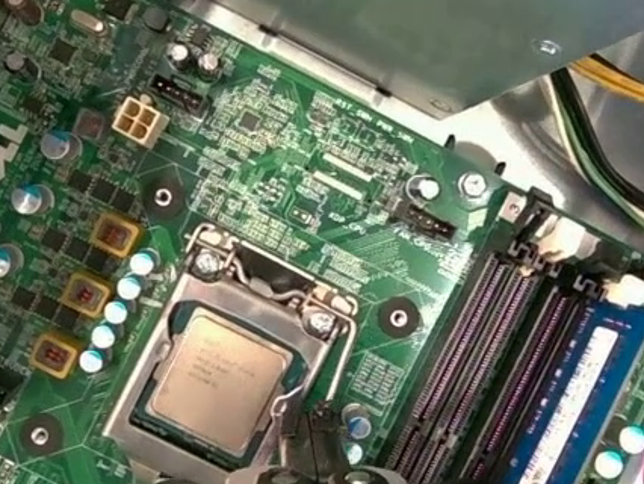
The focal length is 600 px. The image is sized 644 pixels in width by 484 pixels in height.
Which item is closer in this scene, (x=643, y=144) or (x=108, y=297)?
(x=108, y=297)

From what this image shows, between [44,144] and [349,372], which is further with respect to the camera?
[349,372]

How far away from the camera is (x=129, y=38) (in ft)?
0.534

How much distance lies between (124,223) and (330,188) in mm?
58

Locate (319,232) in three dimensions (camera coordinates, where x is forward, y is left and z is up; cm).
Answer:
(17.2, 0.1, 0.3)

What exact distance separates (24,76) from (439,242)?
0.125m

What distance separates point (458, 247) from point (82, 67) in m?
0.120

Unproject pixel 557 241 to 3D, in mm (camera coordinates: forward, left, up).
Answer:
(163, -62, 0)

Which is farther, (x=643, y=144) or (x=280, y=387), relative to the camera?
(x=643, y=144)

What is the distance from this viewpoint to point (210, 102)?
16.6cm

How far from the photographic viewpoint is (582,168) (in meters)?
0.174

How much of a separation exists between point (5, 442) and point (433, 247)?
0.439ft

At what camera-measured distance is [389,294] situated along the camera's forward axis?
0.578 feet

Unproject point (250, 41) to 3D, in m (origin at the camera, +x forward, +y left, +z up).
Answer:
(0.174, 0.021, 0.060)

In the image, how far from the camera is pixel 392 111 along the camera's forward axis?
0.181 metres

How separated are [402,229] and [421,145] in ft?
0.081

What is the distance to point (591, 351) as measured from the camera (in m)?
0.164

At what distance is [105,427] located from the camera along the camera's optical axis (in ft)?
0.544

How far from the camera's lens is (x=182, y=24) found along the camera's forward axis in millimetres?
164

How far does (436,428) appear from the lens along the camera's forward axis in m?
0.174

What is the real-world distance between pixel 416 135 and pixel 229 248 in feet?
0.207
